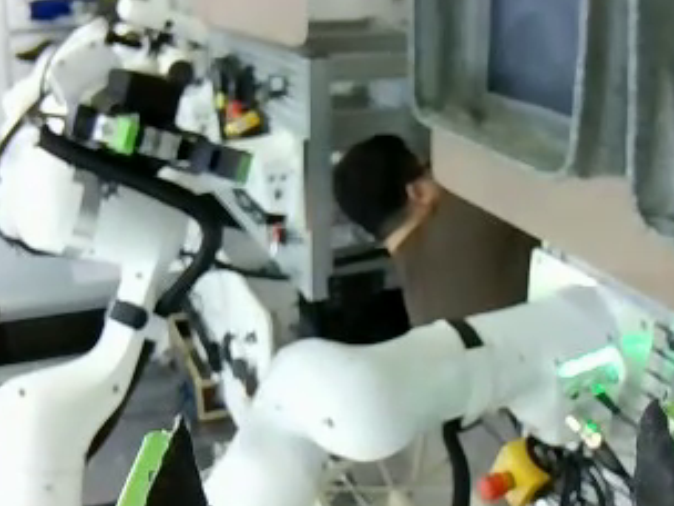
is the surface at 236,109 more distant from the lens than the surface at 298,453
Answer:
Yep.
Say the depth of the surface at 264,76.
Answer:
2.08m.
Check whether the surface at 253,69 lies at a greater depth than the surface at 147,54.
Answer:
Yep.
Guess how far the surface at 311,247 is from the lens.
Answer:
1.95m.
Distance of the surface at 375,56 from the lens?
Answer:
1.99m.
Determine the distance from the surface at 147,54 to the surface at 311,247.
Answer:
1.28m.
